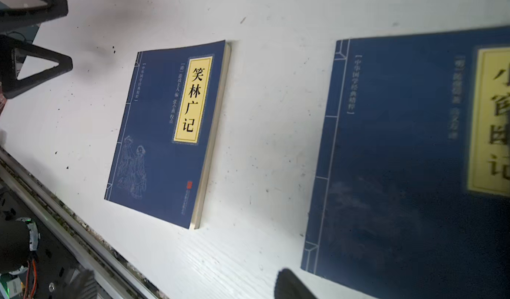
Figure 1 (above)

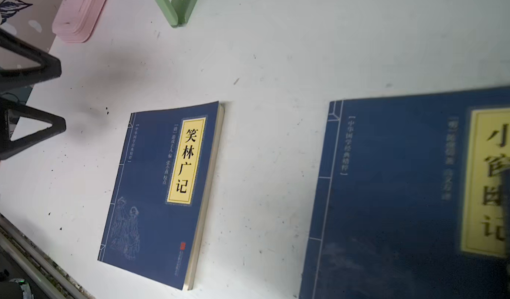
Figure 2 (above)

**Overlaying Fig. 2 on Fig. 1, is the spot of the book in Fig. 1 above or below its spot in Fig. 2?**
above

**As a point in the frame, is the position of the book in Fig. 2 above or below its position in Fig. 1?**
below

